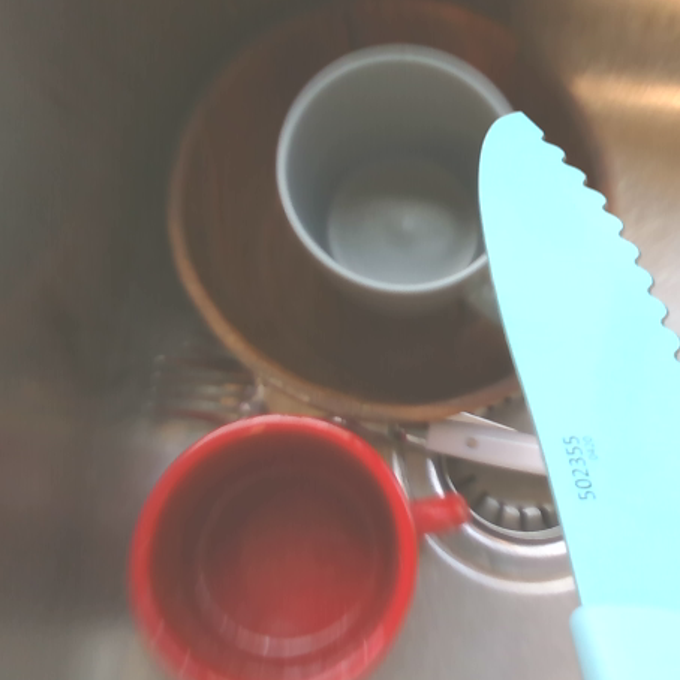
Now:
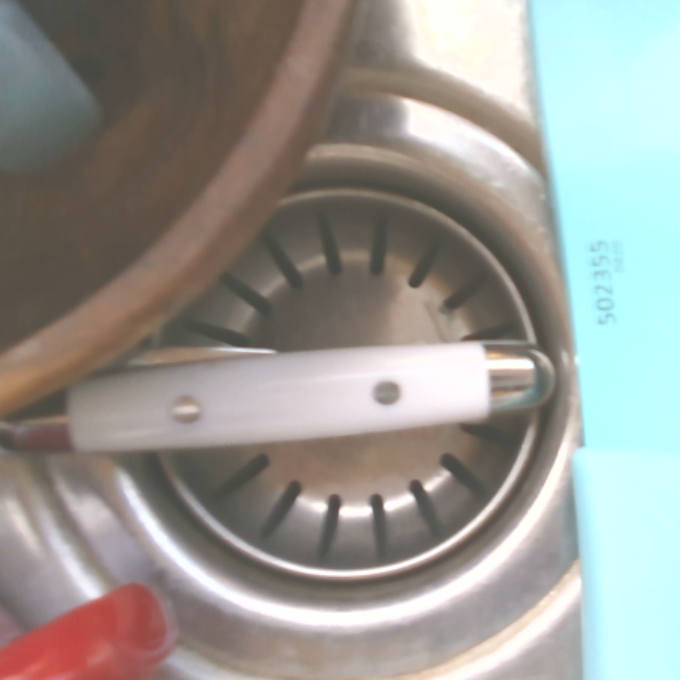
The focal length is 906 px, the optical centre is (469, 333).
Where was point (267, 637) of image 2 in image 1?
[473, 547]
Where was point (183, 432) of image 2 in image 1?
[466, 451]
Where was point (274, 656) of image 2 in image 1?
[474, 556]
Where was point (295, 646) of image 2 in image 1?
[484, 554]
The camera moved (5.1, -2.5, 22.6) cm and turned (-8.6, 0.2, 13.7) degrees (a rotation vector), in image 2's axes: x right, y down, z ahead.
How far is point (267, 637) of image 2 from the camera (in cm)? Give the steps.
In image 1: (473, 547)
Lens distortion: small
With the camera's turn undone = (473, 547) rotated by (8.6, -0.2, -13.7) degrees = (503, 402)
Disparity in x = 503 - 267 = 236 px
Pixels from centre = 503 - 469 = 34 px
Depth = (focal length * move right - pixels from centre * move ahead) / disparity = (906 * 5.1 - 34 * 22.6) / 236 = (4620.6 - 768.4) / 236 = 3852.2 / 236 = 16.3 cm
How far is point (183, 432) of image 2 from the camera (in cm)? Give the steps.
In image 1: (466, 451)
Lens distortion: small
With the camera's turn undone = (466, 451) rotated by (8.6, -0.2, -13.7) degrees = (475, 313)
Disparity in x = 475 - 183 = 292 px
Pixels from centre = 475 - 469 = 6 px
Depth = (focal length * move right - pixels from centre * move ahead) / disparity = (906 * 5.1 - 6 * 22.6) / 292 = (4620.6 - 135.6) / 292 = 4485 / 292 = 15.4 cm
